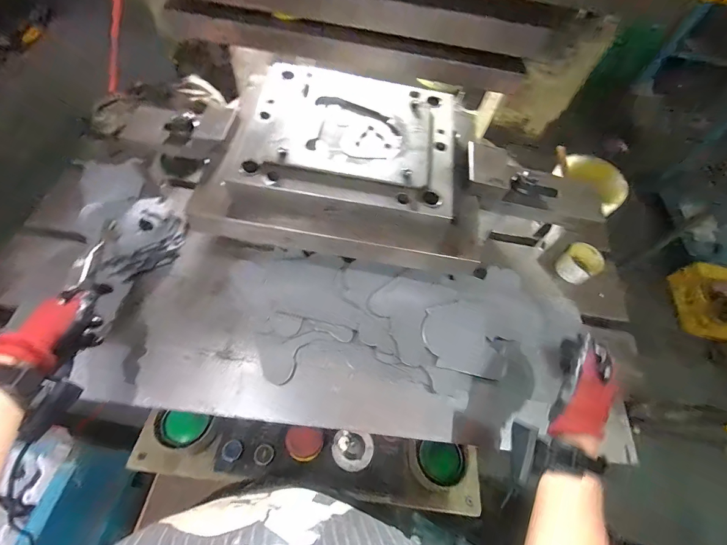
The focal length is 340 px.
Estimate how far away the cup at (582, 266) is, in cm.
65.8
